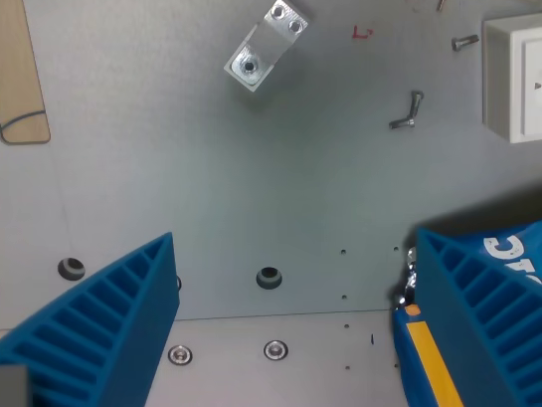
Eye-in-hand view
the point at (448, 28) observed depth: 321 mm.
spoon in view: Nope.
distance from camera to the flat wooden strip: 328 mm.
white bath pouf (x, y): Not visible.
